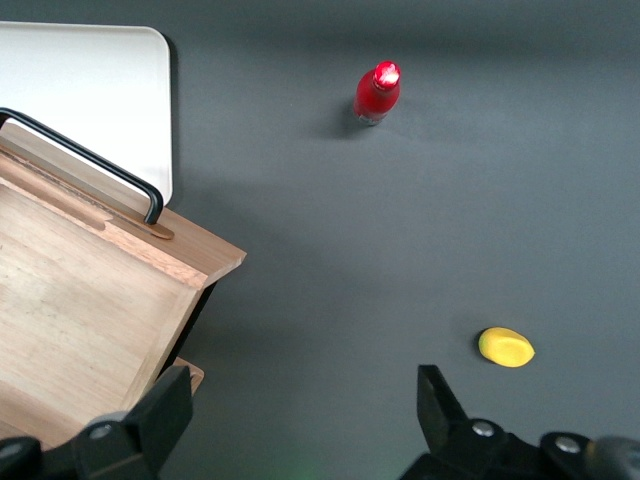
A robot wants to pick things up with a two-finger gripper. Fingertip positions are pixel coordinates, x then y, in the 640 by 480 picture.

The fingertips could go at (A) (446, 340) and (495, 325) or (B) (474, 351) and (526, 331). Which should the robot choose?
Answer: B

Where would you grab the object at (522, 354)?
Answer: [[477, 359], [525, 332]]

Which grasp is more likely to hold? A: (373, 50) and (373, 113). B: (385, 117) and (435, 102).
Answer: A

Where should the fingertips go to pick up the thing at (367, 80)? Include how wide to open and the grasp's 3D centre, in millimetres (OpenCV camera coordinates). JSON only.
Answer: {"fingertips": [[349, 86], [417, 87]], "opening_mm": 76, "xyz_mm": [66, -172, 431]}

